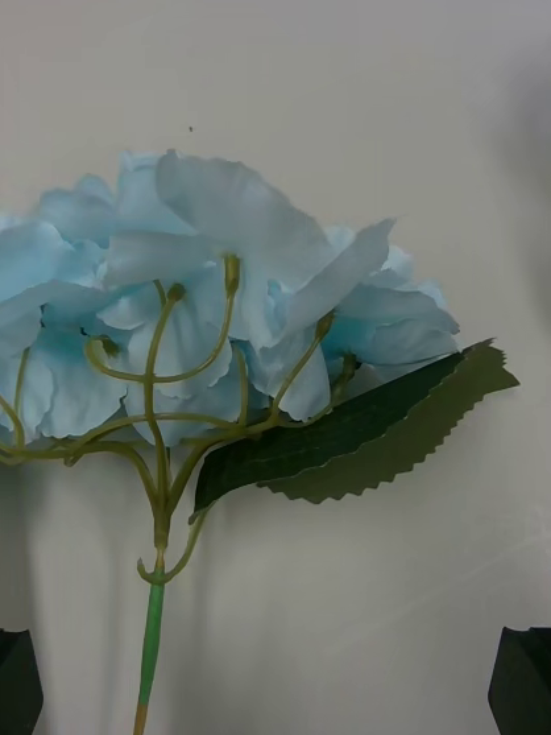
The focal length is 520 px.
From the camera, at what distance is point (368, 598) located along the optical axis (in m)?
0.17

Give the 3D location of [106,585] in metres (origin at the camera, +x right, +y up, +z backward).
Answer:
(-0.055, -0.071, -0.164)

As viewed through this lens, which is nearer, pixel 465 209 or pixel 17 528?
pixel 17 528

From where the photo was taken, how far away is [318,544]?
0.17 meters

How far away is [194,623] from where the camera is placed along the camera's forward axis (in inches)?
6.38

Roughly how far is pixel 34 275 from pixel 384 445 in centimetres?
12.3

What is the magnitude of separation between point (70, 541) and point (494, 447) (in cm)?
15.0

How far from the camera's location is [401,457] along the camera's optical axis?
0.18m

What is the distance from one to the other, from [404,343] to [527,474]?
0.07 metres

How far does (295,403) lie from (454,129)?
0.522ft

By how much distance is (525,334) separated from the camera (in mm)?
199

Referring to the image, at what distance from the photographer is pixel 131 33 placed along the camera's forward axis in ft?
0.78

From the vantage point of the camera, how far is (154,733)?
15.2 cm

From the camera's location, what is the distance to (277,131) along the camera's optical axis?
22.5cm

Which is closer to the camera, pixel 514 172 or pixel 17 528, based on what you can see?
pixel 17 528

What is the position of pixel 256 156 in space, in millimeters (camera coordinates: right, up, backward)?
(-8, 89, -220)

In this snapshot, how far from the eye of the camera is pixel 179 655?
159 mm

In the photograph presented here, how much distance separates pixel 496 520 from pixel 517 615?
3.1cm

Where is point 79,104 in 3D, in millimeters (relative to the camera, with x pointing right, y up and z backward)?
(-85, 114, -225)

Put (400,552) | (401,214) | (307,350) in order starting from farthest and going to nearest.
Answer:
(401,214) → (400,552) → (307,350)

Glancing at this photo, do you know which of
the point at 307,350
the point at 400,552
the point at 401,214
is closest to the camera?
the point at 307,350

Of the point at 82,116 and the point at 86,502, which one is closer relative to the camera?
the point at 86,502

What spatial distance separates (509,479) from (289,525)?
0.260 feet
